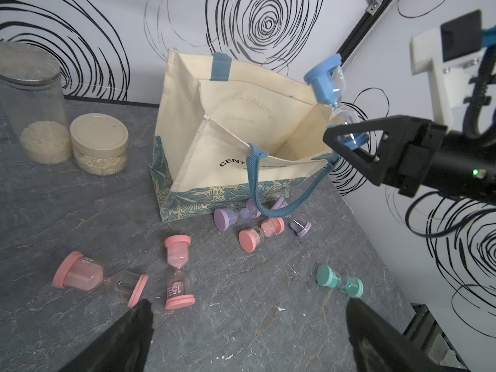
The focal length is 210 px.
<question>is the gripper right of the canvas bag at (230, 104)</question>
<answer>Yes</answer>
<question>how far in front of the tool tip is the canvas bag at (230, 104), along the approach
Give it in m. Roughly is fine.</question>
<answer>0.37 m</answer>
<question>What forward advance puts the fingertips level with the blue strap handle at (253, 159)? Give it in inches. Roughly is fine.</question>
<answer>8 in</answer>
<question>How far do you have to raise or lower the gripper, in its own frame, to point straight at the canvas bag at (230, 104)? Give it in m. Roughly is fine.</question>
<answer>Up: 0.04 m</answer>
